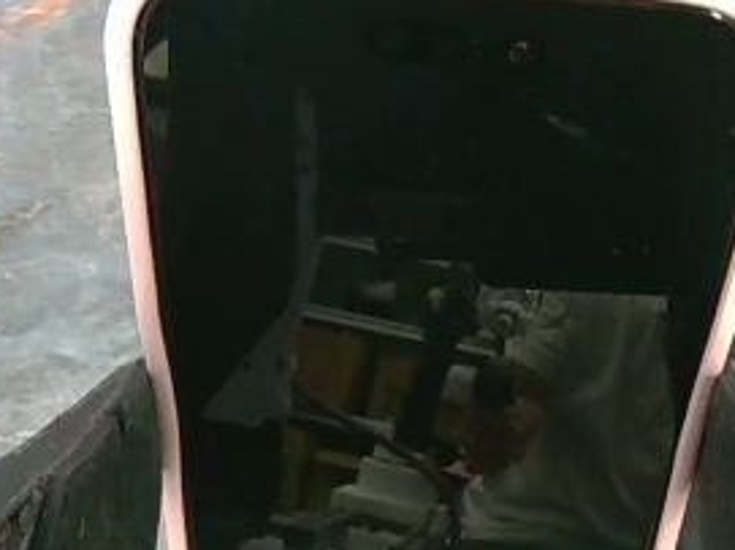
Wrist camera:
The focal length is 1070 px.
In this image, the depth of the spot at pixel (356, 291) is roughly 13.3 centimeters.
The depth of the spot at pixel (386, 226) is 12.7 centimeters.
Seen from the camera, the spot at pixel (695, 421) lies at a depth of 13.8 centimeters.
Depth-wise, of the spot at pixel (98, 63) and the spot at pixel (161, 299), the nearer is the spot at pixel (161, 299).
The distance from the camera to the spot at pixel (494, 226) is 12.5 centimeters.
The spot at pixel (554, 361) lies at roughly 13.5 centimeters from the camera.
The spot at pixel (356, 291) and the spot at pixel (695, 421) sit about 4.8 centimeters from each other.
